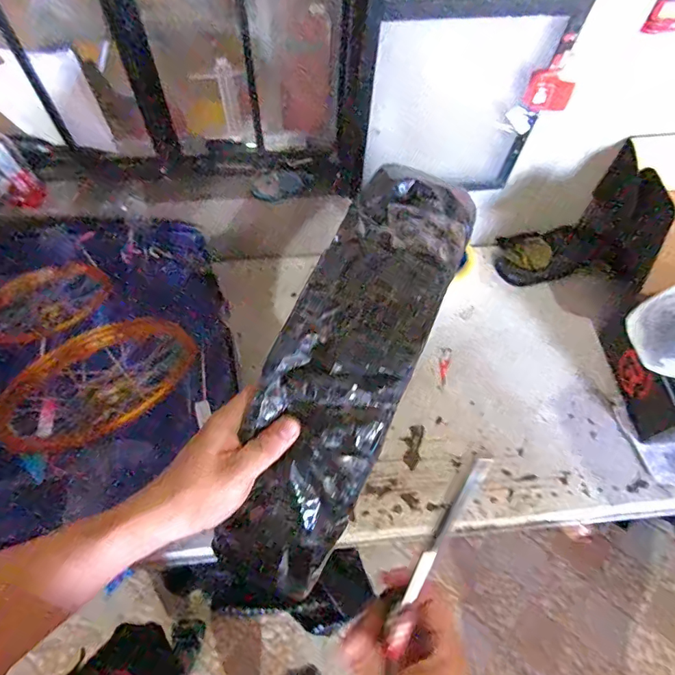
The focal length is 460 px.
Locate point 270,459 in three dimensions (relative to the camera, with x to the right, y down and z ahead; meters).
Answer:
(-0.050, 0.089, 0.337)

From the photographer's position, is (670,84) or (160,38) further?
(670,84)

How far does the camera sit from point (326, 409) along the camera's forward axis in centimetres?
33.2

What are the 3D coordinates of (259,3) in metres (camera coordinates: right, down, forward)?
(-0.106, -0.454, 0.623)

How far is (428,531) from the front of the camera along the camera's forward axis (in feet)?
2.286

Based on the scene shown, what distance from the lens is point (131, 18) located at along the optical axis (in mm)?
609

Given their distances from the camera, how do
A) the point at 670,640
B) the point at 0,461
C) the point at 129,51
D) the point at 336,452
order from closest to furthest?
the point at 336,452 → the point at 0,461 → the point at 129,51 → the point at 670,640

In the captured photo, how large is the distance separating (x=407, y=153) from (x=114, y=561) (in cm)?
66.2

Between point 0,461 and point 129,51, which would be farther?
point 129,51

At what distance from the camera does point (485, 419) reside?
771 millimetres

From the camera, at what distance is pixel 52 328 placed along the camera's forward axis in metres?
0.679

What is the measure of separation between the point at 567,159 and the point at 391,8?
42.6 cm

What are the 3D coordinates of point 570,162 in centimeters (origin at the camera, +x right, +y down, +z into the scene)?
(39.5, -29.7, 77.6)

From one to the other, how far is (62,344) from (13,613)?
42.2cm

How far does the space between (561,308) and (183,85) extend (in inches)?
29.30

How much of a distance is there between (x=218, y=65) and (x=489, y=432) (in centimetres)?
70.7

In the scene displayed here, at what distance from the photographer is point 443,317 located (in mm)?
845

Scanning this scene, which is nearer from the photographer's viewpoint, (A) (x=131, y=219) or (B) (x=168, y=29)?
(B) (x=168, y=29)

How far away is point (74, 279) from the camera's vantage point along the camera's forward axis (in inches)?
28.25

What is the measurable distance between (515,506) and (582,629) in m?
0.851

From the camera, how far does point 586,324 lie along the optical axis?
2.726 ft

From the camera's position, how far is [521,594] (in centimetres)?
128.7

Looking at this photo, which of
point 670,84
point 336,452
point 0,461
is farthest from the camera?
point 670,84
